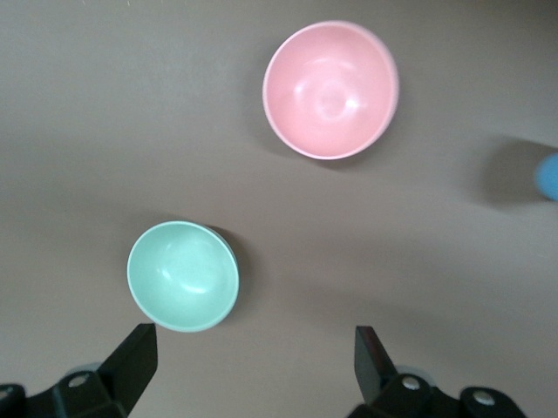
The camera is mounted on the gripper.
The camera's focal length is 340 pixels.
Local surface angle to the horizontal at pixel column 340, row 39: 50 deg
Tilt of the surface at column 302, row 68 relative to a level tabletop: 38 deg
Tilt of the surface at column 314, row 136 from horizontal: 28 deg
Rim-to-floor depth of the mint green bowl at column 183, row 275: 4.5 centimetres
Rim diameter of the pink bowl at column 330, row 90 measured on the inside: 12.9 centimetres
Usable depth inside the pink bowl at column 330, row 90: 3.8 centimetres
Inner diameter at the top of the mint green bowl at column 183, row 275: 13.0 centimetres
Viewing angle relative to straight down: 11 deg
